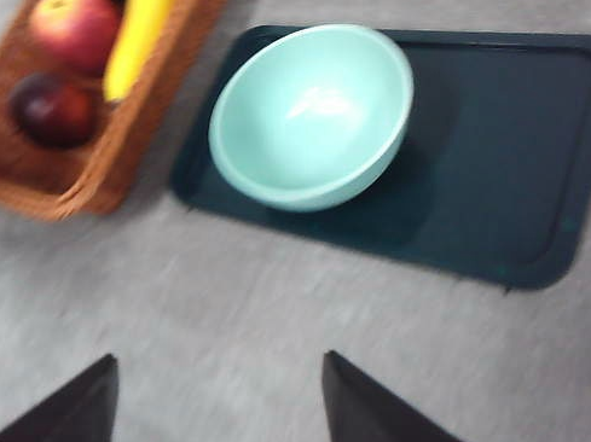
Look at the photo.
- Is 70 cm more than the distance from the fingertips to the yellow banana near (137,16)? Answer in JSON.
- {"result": true}
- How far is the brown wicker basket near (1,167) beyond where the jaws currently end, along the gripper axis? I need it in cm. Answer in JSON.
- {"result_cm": 38.3}
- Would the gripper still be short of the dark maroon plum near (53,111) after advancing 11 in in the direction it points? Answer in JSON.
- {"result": true}
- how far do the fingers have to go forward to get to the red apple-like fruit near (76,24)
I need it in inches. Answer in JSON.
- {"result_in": 15.0}
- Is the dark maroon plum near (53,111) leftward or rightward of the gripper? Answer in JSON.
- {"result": "left"}
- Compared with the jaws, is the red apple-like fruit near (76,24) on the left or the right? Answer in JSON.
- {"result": "left"}
